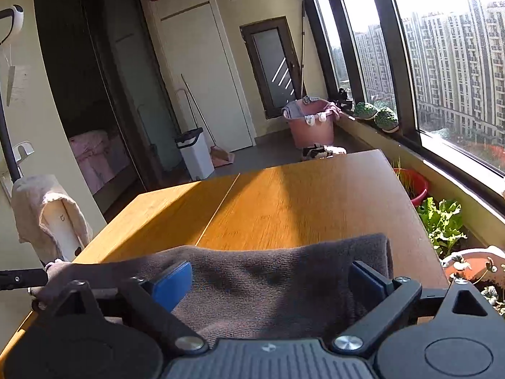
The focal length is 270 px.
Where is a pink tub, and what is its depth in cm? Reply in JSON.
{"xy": [321, 113], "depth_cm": 188.5}
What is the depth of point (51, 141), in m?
0.77
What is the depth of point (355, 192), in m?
0.35
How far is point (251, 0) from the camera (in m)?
2.08
